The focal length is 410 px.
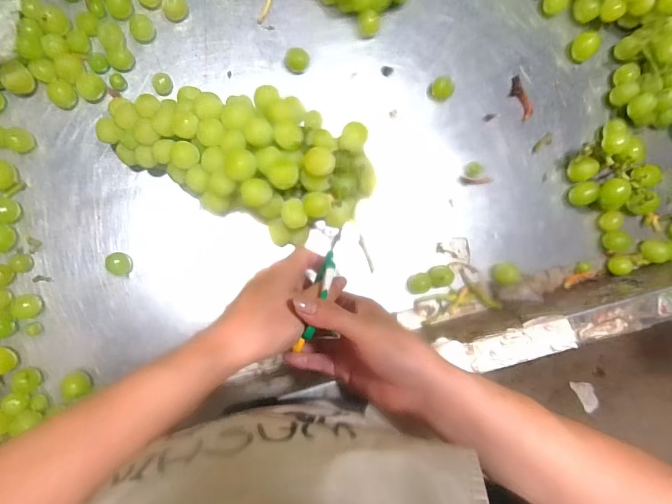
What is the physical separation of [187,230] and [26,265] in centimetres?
16.2

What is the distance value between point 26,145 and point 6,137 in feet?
0.056

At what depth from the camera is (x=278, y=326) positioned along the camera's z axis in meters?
0.291

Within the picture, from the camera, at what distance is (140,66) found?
1.348ft

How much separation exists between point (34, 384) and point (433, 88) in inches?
20.83

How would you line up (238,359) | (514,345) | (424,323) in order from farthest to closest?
(424,323)
(514,345)
(238,359)

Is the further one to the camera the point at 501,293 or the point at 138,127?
the point at 501,293

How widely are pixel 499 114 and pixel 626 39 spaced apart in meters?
0.146

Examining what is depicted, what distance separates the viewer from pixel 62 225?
0.397m

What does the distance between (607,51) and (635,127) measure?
90 mm

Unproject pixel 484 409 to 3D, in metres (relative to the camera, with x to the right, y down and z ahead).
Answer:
(0.100, 0.108, 0.286)

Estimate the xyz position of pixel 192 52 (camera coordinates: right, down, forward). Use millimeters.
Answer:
(-154, -211, 420)

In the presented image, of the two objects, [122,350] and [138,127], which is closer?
[138,127]

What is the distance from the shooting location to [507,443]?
285 millimetres

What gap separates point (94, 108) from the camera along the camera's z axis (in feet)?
1.308

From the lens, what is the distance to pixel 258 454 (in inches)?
7.52

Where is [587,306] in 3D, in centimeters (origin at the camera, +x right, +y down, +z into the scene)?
(24.3, 5.3, 41.8)

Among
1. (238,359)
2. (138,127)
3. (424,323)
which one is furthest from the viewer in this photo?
(424,323)

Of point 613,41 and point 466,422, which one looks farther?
point 613,41

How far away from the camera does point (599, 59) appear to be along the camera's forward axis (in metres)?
0.479

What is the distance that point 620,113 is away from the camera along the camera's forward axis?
0.479 meters

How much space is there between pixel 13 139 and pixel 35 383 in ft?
0.796

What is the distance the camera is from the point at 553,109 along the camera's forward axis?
480mm
